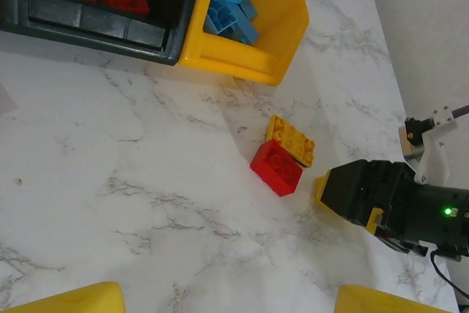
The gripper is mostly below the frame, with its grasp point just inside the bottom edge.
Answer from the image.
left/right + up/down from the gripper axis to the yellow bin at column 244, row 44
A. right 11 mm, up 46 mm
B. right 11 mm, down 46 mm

A

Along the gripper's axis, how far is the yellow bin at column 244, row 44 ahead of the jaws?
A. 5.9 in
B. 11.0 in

B

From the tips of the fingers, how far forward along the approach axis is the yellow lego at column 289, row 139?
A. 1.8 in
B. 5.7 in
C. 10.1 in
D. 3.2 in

C

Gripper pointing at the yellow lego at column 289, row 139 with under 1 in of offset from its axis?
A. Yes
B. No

B

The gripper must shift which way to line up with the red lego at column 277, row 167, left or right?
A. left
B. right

B

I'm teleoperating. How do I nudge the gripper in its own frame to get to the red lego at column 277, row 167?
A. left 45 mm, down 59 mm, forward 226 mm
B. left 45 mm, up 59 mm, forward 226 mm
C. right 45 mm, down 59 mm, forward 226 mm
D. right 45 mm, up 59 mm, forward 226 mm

C

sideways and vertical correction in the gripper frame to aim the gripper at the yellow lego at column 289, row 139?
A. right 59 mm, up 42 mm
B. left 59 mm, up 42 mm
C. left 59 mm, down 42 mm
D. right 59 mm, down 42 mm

D

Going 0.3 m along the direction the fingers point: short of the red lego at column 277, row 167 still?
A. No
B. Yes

A

